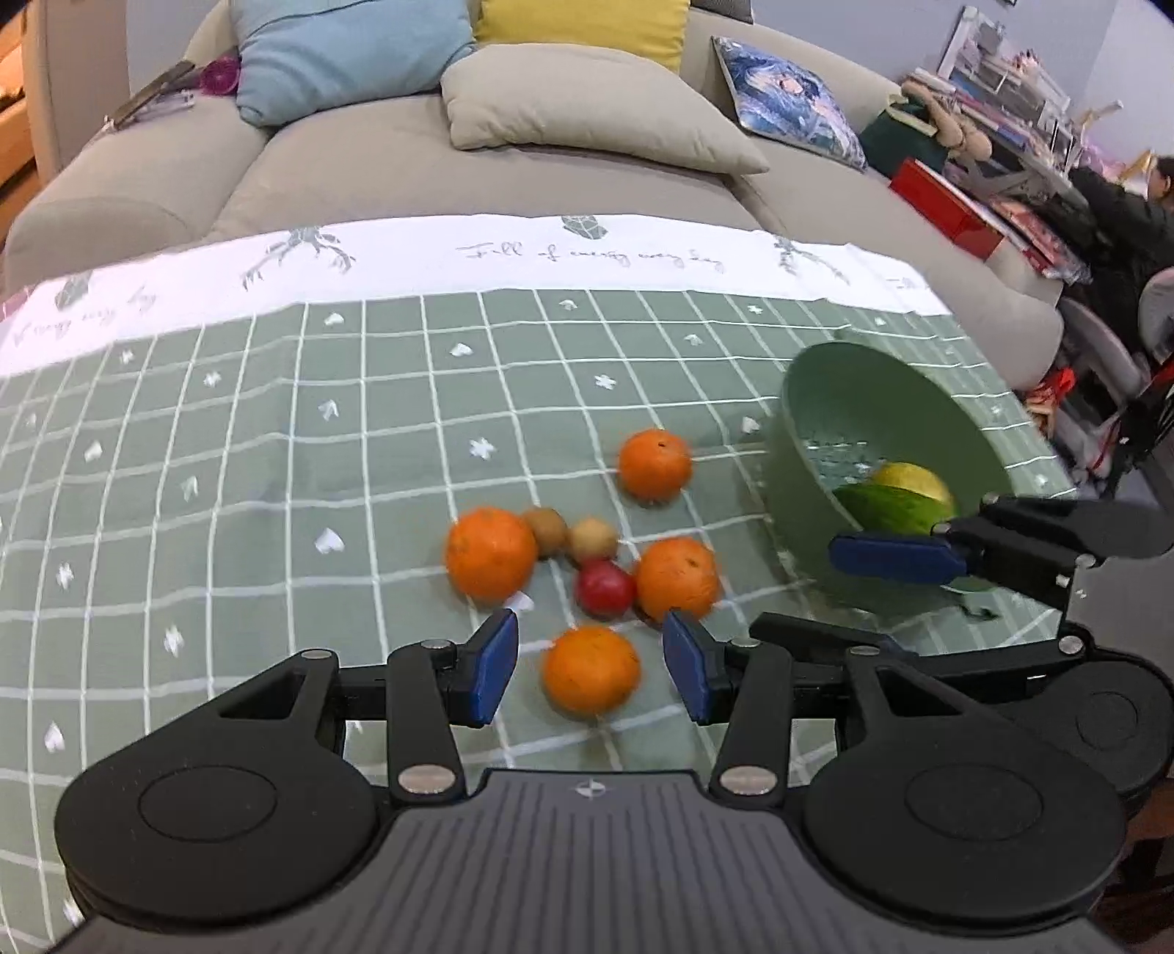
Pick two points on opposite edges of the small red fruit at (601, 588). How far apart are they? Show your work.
Actual size ≈ 3.2 cm
Endpoints: (574, 588), (636, 588)
Size in the image = 636 − 574 = 62 px
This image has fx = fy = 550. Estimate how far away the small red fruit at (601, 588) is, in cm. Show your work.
Distance = focal length × actual size / size in the image = 550 × 3.2 / 62 = 28.4 cm
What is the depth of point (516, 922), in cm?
3.9
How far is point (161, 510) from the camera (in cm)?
25.5
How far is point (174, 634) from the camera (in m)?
0.217
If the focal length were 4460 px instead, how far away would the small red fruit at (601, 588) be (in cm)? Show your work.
Distance = focal length × actual size / size in the image = 4460 × 3.2 / 62 = 230.2 cm
